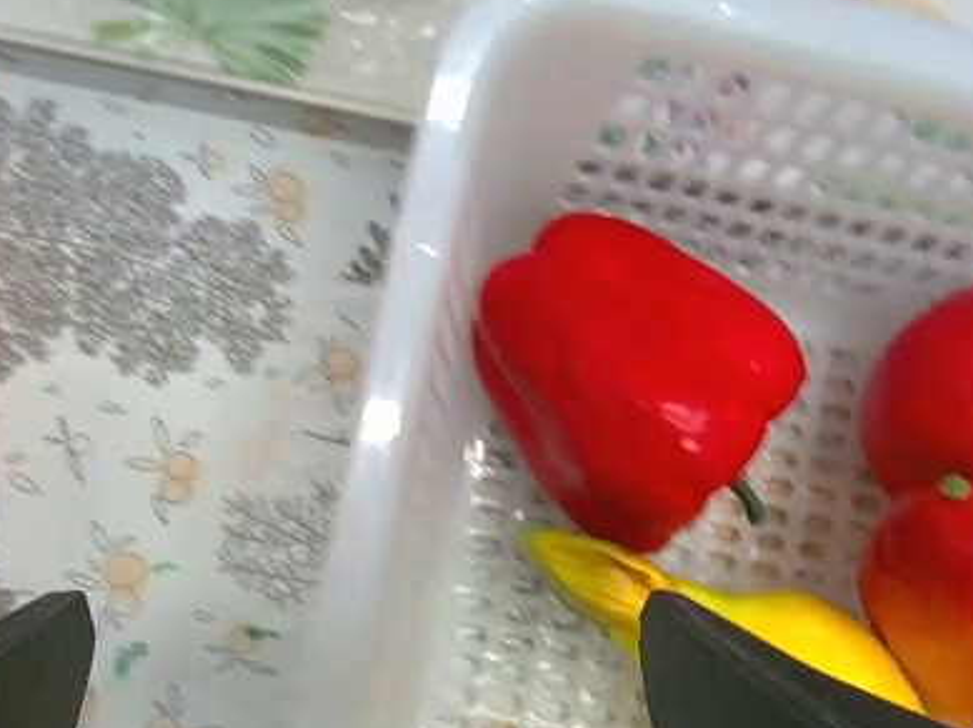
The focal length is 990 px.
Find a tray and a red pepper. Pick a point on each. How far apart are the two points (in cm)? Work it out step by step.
Tray: at (328, 31), depth ≈ 31.4 cm
Red pepper: at (639, 374), depth ≈ 25.0 cm
Offset in the image plane ≈ 14.3 cm
Depth offset = 31.4 − 25.0 = 6.4 cm
Total distance = √(offset in the image plane² + depth offset²) = √(14.3² + 6.4²) = 15.7 cm
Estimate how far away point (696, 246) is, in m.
0.305
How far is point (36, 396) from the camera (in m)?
0.305
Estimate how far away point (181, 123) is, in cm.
31.3
